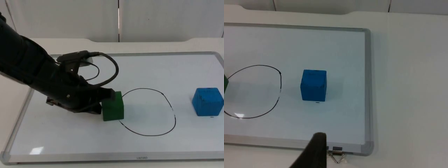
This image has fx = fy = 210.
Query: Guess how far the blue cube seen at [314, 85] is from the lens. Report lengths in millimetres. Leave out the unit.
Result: 431
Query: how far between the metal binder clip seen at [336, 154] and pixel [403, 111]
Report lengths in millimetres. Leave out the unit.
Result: 171
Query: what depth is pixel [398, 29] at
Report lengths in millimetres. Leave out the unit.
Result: 634
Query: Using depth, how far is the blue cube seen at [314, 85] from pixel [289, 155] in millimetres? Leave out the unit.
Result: 142
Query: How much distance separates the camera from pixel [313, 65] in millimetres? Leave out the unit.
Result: 537
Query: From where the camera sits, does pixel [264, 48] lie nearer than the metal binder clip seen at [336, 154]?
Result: nope
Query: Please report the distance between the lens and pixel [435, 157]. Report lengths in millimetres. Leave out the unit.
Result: 388
